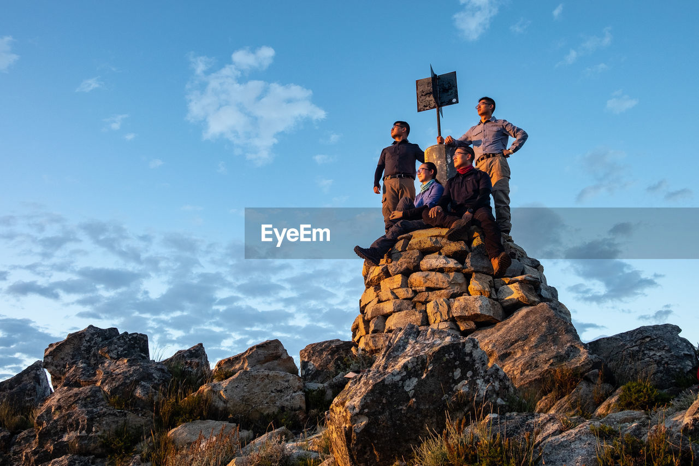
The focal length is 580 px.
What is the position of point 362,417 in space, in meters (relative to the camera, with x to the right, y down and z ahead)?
(0.12, 1.71, 5.36)

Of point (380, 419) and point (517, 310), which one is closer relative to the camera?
point (380, 419)

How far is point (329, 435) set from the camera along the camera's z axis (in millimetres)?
5895

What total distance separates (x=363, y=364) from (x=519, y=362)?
2.84 meters

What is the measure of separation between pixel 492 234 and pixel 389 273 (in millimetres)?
2288

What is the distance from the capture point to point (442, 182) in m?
13.5

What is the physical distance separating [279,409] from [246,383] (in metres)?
0.62

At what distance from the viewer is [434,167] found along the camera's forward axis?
41.4 feet

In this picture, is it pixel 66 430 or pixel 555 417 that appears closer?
pixel 555 417

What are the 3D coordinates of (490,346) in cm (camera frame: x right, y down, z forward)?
(223, 179, 912)

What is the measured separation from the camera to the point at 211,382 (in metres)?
9.02

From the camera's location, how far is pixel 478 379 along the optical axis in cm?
572

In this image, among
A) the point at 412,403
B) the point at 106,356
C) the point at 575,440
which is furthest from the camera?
the point at 106,356

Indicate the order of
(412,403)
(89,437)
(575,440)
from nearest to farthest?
1. (575,440)
2. (412,403)
3. (89,437)

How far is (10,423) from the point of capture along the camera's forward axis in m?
9.08

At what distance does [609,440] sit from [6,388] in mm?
10519

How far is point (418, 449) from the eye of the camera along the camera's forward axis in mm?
5141

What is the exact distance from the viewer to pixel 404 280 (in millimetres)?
11500

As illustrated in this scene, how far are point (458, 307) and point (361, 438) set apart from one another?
5429mm

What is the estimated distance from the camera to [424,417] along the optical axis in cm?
545

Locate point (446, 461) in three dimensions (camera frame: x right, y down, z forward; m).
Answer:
(0.80, 1.88, 4.76)

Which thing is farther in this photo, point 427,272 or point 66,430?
point 427,272

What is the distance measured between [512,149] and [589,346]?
4.55m
